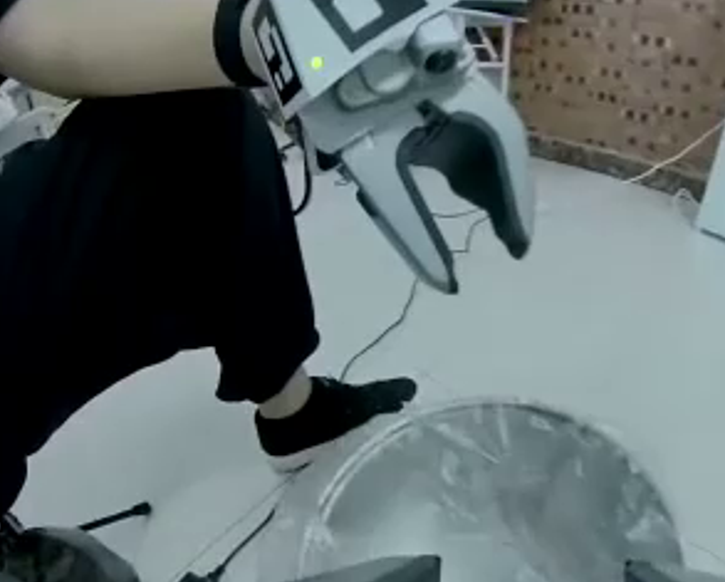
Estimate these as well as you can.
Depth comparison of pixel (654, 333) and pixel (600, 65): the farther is pixel (600, 65).
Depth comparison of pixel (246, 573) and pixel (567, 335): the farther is pixel (567, 335).
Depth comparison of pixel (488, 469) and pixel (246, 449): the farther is pixel (246, 449).
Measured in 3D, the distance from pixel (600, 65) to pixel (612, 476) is 200.7cm.
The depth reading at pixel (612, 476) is 20.3cm.
